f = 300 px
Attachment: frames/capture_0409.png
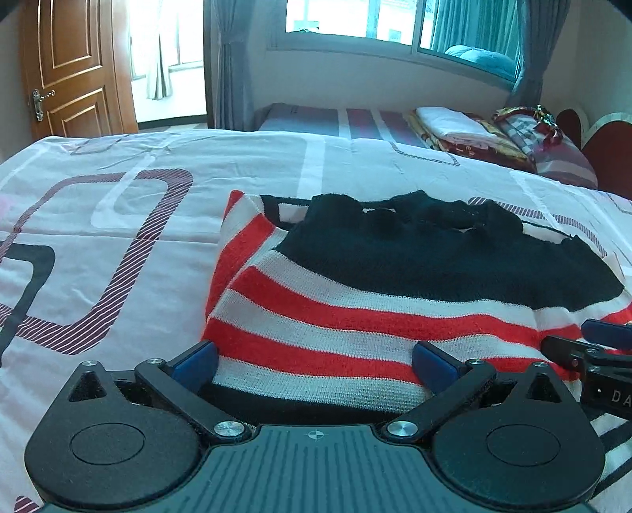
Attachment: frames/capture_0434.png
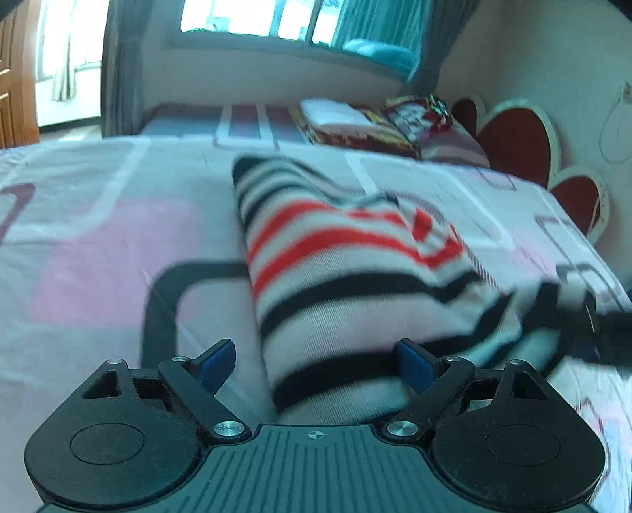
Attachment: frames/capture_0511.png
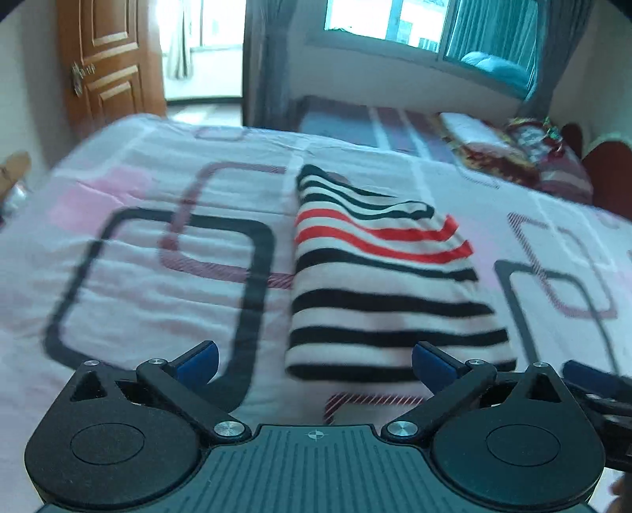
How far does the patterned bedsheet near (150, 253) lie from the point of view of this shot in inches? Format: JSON {"answer_in": 11.3}
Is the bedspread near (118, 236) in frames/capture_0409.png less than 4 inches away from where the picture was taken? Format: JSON {"answer": false}
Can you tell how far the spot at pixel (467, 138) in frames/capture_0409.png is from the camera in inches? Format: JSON {"answer_in": 42.0}
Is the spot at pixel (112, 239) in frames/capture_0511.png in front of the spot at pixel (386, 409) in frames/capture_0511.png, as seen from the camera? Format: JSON {"answer": false}
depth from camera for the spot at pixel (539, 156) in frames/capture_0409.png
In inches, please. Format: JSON {"answer_in": 43.3}
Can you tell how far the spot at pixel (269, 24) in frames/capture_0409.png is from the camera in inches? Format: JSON {"answer_in": 47.8}
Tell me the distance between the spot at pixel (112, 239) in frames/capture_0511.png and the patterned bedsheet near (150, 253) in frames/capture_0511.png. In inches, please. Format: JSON {"answer_in": 2.5}
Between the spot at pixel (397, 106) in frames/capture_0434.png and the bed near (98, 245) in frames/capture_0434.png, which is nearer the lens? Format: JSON {"answer": "bed near (98, 245) in frames/capture_0434.png"}
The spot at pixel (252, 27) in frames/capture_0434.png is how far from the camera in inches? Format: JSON {"answer_in": 53.9}
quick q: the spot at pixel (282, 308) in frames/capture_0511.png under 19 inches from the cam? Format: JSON {"answer": true}
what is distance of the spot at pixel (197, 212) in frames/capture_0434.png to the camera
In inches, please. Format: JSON {"answer_in": 11.4}
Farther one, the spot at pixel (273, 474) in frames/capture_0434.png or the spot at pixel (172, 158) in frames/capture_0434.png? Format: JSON {"answer": "spot at pixel (172, 158) in frames/capture_0434.png"}
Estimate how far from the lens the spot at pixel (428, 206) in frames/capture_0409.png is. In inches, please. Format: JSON {"answer_in": 10.4}
